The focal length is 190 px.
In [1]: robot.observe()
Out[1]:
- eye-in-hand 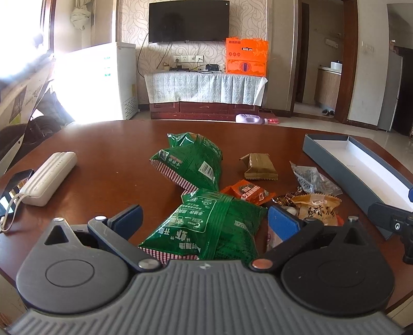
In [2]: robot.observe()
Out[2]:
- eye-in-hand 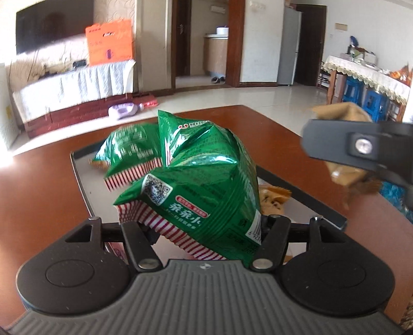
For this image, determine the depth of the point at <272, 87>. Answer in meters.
~3.239m
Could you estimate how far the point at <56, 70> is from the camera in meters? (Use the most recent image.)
~1.499m
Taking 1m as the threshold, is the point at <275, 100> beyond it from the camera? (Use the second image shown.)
yes
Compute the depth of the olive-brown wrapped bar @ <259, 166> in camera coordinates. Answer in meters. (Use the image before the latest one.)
~0.374m
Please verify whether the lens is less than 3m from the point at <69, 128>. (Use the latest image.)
yes
